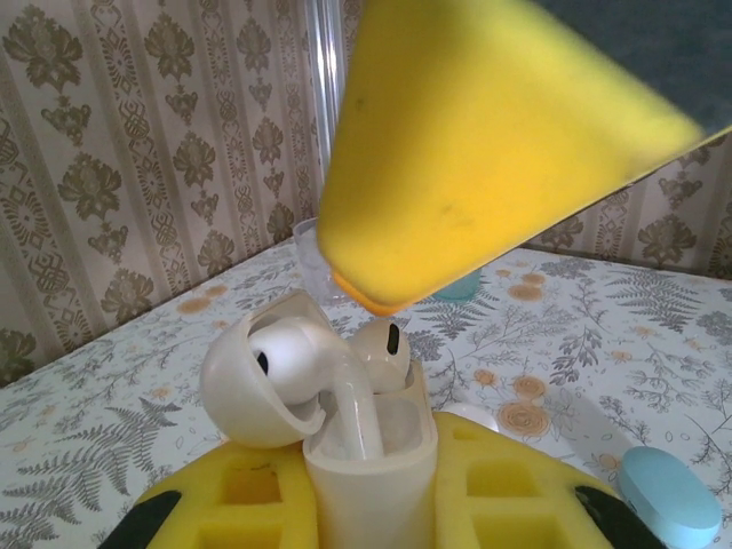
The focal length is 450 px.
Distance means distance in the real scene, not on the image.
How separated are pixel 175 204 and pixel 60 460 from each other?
0.33 m

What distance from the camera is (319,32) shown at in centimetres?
72.4

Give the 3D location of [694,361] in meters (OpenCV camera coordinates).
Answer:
(0.300, 0.080, 0.408)

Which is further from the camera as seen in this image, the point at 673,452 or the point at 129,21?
the point at 129,21

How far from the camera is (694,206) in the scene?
57.5cm

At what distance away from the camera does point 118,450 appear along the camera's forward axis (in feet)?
1.15

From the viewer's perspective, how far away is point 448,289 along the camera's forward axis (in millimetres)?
527

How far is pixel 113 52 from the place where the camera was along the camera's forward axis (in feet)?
1.57

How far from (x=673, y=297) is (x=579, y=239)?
0.602ft

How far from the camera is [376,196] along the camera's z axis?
50mm

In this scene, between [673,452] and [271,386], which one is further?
[673,452]

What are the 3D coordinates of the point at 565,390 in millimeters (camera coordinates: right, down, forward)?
(170, 100, 384)

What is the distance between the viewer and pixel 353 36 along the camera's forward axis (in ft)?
2.39

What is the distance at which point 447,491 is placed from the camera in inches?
2.39

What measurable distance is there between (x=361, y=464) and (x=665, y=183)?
0.67 m

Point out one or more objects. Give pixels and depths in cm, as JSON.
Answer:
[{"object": "case", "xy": [372, 463], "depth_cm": 6.1}]

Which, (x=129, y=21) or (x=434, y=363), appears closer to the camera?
(x=434, y=363)

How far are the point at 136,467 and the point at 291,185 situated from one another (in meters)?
0.52
